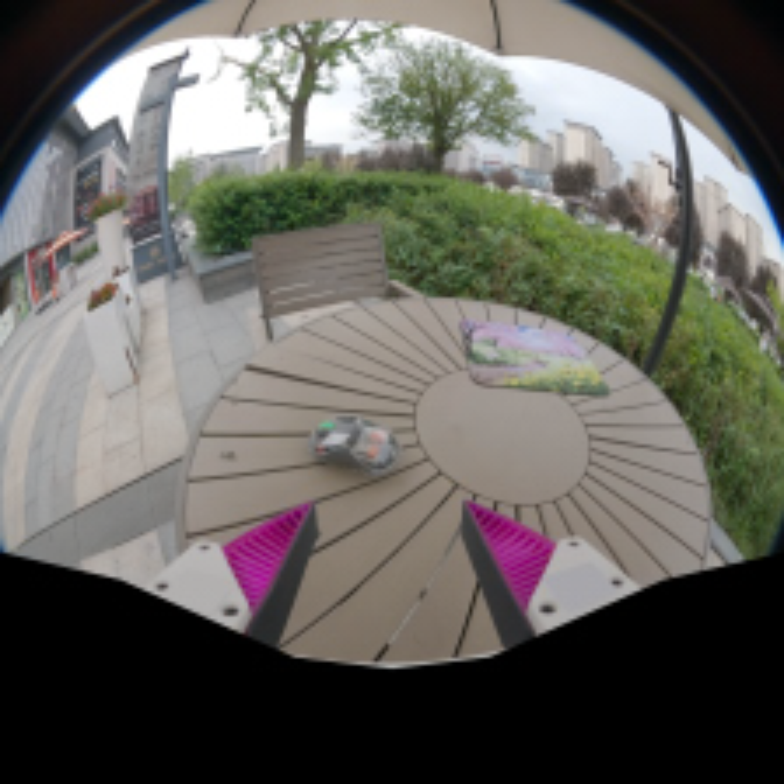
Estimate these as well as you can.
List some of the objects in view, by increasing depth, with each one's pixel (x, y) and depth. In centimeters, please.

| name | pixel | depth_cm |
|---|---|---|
| toy car | [358, 442] | 31.9 |
| colorful floral placemat | [502, 355] | 51.2 |
| brown slatted chair | [309, 267] | 100.4 |
| green tree | [579, 180] | 365.6 |

